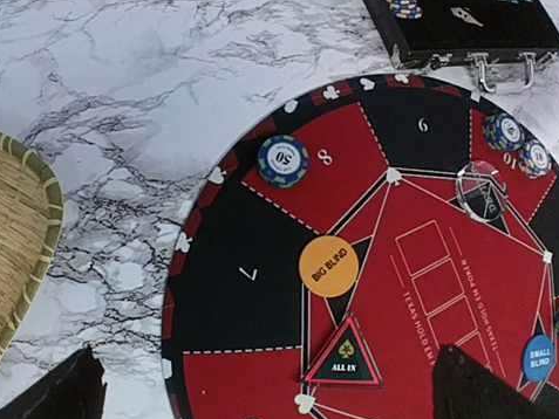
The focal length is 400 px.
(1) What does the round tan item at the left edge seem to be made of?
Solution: It seems to be made of a woven plant material such as bamboo or straw.
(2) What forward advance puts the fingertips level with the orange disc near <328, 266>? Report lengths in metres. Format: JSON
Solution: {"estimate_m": 0.180}
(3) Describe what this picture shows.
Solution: A round red and black poker mat lies on a marbled surface with chips and markers on it, a black case at the top right, and part of a woven item at the left.
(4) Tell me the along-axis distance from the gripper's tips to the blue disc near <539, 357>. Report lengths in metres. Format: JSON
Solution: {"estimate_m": 0.129}
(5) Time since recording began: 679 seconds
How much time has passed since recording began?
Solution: 679 seconds
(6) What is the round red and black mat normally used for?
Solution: Playing poker
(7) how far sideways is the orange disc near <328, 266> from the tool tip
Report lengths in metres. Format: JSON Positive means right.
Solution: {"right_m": 0.050}
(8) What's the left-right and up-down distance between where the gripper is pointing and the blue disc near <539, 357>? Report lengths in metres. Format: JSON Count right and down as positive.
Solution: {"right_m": 0.271, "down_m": 0.204}
